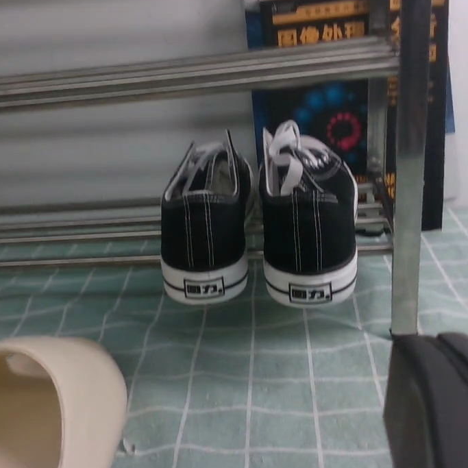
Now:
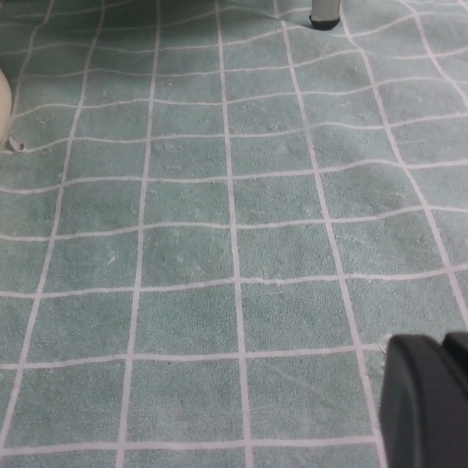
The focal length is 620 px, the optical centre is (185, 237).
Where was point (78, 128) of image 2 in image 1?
[184, 434]
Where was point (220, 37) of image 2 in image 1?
[309, 343]
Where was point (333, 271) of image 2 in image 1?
out of view
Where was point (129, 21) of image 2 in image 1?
[228, 323]
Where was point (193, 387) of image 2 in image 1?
out of view
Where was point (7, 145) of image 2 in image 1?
[120, 446]
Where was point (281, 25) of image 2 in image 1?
[364, 336]
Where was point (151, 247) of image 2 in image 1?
out of view
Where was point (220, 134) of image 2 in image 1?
[314, 449]
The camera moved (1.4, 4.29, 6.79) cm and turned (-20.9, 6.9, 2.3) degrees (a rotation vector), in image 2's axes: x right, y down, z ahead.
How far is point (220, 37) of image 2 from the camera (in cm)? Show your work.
In image 1: (309, 343)
Lens distortion: small
With the camera's turn undone = (309, 343) rotated by (20.9, -6.9, -2.3) degrees = (232, 111)
Parallax in y = 111 - 37 = 74 px
Pixels from centre = 111 - 237 = -126 px
Depth = (focal length · move down - pixels from centre · move ahead) / parallax = (620 · 4.29 - (-126) · 6.79) / 74 = (2659.8 - (-855.54)) / 74 = 3515.34 / 74 = 47.5 cm
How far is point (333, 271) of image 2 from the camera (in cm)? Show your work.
In image 1: out of view, so can't triangulate
Depth ≈ 29.3 cm
